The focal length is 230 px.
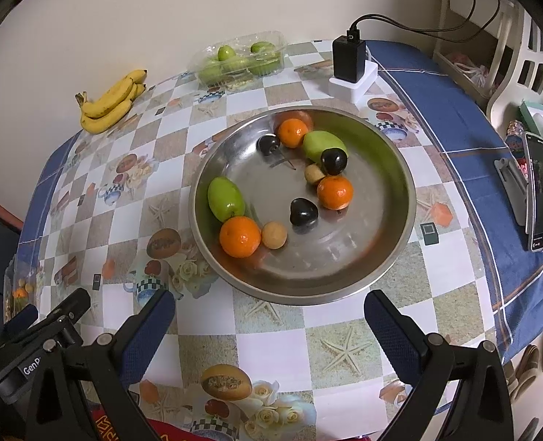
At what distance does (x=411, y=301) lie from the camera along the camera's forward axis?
0.583 feet

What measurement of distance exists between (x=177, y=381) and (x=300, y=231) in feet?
0.695

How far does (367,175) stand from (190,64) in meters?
0.396

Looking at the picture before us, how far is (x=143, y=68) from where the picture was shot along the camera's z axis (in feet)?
1.347

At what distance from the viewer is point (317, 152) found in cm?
23.2

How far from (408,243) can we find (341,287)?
95 mm

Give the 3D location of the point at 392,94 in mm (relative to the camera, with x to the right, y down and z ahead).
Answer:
(204, -215, 296)

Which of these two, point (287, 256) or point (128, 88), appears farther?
point (128, 88)

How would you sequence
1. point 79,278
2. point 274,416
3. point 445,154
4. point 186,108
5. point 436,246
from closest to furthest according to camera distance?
point 274,416, point 436,246, point 445,154, point 79,278, point 186,108

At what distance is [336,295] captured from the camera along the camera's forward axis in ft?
0.547

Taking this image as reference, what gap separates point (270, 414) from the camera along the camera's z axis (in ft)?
0.502

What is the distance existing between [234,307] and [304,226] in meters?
0.108

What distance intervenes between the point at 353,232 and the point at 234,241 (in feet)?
0.387

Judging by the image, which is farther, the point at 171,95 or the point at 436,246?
the point at 171,95

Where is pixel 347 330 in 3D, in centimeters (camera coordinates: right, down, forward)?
(7.0, 10.0, 18.0)

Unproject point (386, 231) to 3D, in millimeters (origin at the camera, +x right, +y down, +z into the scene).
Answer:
(116, 10, 204)

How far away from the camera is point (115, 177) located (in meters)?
0.330

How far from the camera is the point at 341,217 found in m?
0.227

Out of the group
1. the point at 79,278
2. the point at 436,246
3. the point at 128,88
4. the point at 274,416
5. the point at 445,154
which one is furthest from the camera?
the point at 128,88

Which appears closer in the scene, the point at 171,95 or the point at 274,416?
the point at 274,416

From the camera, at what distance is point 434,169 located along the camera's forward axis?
0.227 metres

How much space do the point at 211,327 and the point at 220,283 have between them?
1.86 inches

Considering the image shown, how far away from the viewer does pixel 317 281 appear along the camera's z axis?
0.201 metres
